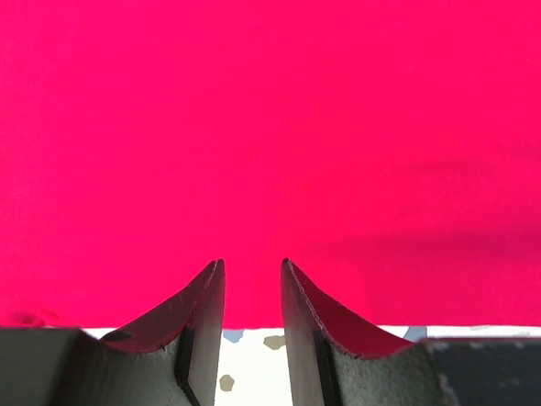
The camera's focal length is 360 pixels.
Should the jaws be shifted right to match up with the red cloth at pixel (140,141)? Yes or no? no
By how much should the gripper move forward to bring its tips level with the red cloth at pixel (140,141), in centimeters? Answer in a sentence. For the fingertips to be even with the red cloth at pixel (140,141), the arm must advance 13.0 centimeters.
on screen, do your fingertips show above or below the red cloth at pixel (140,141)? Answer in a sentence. The fingertips appear below the red cloth at pixel (140,141) in the picture.
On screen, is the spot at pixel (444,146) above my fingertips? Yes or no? Yes.
